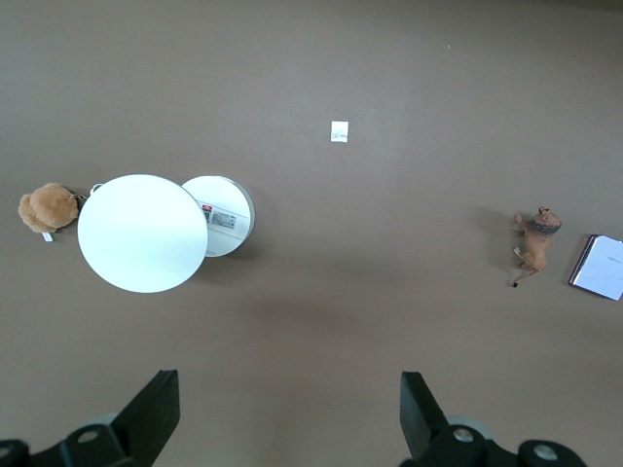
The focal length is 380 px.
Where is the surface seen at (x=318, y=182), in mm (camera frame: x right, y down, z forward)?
(6, -83, 565)

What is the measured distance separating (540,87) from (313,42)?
0.334m

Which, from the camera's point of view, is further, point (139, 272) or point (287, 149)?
point (287, 149)

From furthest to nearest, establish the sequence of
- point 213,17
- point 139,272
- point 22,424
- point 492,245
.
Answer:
point 22,424 > point 492,245 > point 213,17 > point 139,272

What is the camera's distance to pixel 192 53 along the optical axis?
1.760ft

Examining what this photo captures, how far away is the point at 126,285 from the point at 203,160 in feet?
0.832

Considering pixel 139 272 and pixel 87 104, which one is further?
pixel 87 104

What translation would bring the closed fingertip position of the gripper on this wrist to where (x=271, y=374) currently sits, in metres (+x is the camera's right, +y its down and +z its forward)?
(-0.060, 0.160, 0.449)

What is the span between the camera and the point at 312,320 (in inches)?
23.57

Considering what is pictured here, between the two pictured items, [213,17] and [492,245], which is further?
[492,245]

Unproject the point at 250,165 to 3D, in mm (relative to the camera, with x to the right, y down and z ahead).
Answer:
(-95, -107, 561)

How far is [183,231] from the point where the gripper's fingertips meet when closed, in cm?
24.2

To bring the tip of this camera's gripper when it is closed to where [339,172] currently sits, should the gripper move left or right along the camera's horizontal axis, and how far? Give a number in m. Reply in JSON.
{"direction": "right", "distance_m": 0.047}

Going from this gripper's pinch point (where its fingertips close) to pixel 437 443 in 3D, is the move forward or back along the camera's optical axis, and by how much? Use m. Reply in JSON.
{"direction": "back", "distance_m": 0.062}

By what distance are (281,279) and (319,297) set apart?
0.066m

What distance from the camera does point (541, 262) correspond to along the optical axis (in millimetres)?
538

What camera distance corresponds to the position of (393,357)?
608 millimetres

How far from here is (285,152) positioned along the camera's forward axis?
55.8 centimetres

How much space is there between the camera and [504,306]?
594mm

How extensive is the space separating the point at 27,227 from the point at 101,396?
0.297 m

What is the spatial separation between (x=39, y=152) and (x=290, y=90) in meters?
0.386

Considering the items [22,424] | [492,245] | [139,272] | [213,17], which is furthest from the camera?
[22,424]

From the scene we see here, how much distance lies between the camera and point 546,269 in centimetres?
58.5

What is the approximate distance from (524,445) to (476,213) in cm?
51.8

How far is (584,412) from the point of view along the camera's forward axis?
62.2 cm

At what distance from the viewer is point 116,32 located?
532mm

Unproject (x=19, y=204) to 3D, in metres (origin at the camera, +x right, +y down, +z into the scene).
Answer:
(-0.424, -0.047, 0.538)
